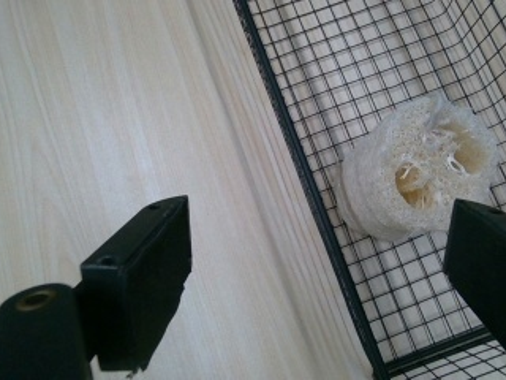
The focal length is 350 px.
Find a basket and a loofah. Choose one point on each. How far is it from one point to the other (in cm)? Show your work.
Basket: at (353, 56), depth ≈ 25.2 cm
Loofah: at (422, 162), depth ≈ 15.7 cm
Difference across the image ≈ 8.7 cm
Depth difference = 25.2 - 15.7 = 9.5 cm
Distance = √(difference across the image² + depth difference²) = √(8.7² + 9.5²) = 12.9 cm
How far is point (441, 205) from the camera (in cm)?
15.8
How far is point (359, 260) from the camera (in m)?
0.229
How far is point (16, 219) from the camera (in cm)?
24.0
